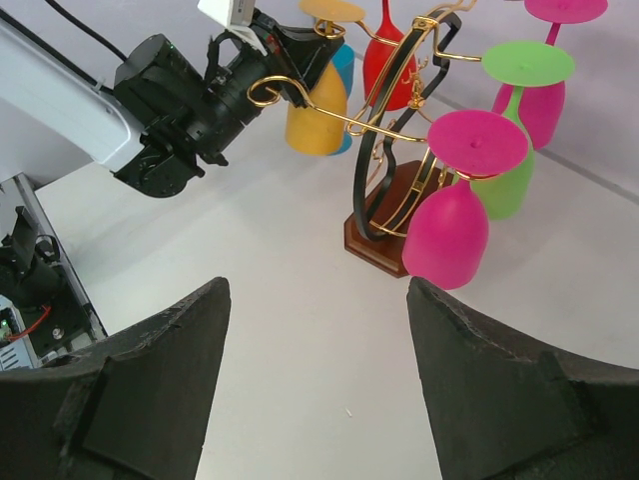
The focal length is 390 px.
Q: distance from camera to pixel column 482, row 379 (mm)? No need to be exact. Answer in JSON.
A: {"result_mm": 82}
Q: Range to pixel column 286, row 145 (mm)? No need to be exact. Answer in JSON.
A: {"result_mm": 717}
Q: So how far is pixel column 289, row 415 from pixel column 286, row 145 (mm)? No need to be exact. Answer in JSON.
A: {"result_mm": 464}
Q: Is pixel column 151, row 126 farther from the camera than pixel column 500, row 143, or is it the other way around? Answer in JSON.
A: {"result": "pixel column 151, row 126"}
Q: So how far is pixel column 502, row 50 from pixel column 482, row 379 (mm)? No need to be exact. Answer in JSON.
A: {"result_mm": 364}
